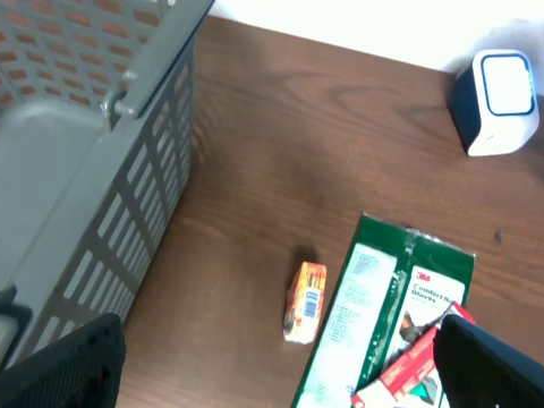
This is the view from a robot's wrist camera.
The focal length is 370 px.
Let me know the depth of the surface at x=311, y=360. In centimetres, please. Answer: The surface at x=311, y=360 sits about 38.2 cm away.
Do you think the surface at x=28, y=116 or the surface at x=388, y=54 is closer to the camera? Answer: The surface at x=28, y=116 is closest.
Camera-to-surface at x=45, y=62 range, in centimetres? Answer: 40.0 cm from the camera.
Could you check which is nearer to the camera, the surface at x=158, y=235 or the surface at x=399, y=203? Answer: the surface at x=158, y=235
